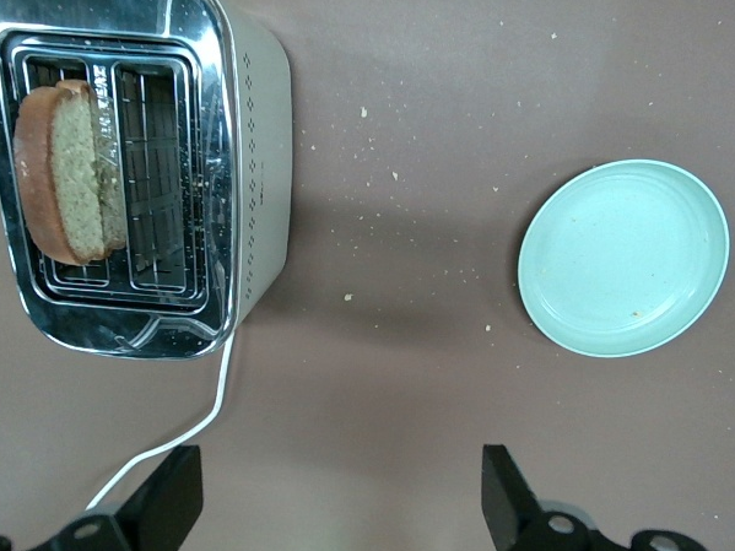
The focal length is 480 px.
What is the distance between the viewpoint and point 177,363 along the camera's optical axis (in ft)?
1.75

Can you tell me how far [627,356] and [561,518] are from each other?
1.539 ft

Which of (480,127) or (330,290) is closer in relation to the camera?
(480,127)

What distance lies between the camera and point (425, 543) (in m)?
0.60

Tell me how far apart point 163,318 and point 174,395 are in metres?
0.27

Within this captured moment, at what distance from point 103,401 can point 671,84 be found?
679 mm

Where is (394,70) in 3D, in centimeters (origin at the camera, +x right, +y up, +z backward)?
(2.5, 18.6, -43.1)

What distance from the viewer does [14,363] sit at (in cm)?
54.7

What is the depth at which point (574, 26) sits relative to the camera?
412mm

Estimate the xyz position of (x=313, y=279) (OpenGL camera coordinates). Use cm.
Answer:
(-5.6, -0.4, -49.6)

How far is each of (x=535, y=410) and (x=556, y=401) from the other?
0.03 metres

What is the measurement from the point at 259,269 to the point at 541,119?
11.41 inches

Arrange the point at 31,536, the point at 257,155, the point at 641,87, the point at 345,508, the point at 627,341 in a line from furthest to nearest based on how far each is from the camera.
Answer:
1. the point at 31,536
2. the point at 345,508
3. the point at 627,341
4. the point at 641,87
5. the point at 257,155

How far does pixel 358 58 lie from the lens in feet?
1.41

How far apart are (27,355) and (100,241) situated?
35.1 cm

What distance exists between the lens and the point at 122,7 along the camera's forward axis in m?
0.26

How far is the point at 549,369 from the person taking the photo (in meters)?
0.52

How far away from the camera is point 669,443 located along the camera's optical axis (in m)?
0.54

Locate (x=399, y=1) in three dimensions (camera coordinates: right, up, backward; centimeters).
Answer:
(2.8, 24.0, -41.4)

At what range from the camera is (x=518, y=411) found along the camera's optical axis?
533 millimetres

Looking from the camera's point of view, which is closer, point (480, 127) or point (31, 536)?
point (480, 127)

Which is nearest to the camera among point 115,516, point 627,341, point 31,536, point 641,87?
point 115,516
